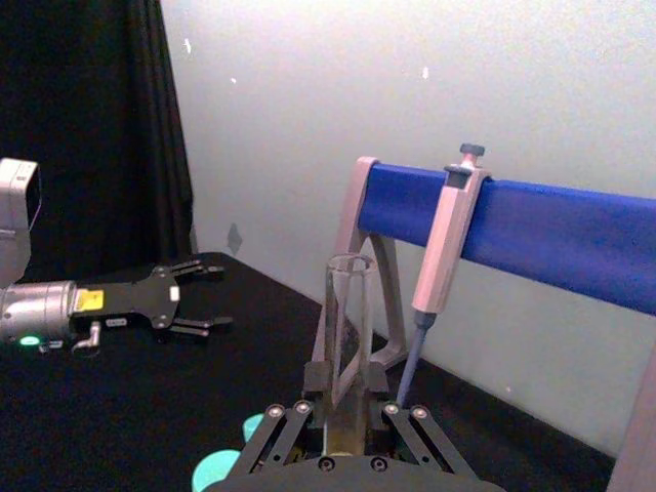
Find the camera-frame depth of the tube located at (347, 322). 13cm
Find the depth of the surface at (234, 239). 90cm
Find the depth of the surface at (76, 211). 91cm
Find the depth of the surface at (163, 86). 94cm
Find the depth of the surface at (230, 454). 24cm
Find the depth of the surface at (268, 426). 13cm
